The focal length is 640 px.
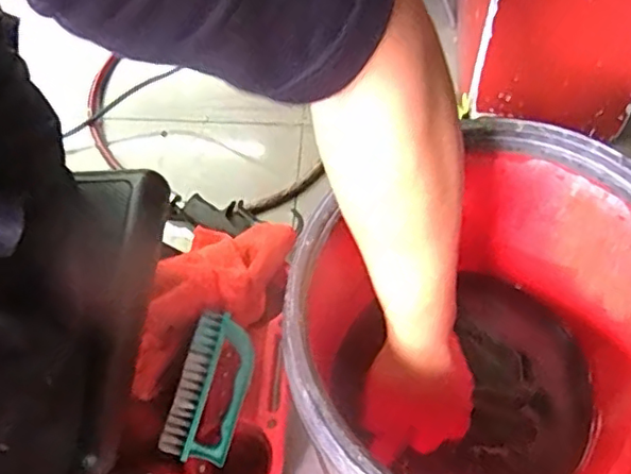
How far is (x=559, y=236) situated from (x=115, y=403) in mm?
409

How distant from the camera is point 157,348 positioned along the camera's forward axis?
626 millimetres

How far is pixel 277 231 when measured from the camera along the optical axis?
2.290 feet

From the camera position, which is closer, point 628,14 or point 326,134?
point 326,134

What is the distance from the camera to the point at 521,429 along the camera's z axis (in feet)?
2.055

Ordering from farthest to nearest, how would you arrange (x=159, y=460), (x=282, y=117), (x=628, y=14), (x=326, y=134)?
(x=282, y=117)
(x=628, y=14)
(x=159, y=460)
(x=326, y=134)

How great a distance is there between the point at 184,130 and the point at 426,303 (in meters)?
0.645

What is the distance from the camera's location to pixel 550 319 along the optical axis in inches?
28.43

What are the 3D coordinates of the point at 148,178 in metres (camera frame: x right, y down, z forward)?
(-0.139, -0.049, 0.561)

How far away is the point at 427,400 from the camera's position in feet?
1.627

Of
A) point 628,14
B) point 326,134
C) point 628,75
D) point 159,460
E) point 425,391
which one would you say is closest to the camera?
point 326,134

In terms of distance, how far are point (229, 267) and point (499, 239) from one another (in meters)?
0.273

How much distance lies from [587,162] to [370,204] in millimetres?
199

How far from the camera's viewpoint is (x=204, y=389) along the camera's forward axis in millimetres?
585

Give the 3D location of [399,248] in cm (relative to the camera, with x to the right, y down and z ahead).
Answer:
(5.5, 0.7, 41.2)

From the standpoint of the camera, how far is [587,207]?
52.9 cm

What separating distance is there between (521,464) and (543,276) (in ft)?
0.655

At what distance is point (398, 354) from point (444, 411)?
0.255 feet

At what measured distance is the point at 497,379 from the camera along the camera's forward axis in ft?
2.094

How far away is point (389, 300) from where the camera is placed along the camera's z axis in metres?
0.446

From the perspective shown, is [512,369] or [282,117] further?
[282,117]

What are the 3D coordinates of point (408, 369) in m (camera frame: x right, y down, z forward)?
(0.072, 0.102, 0.483)
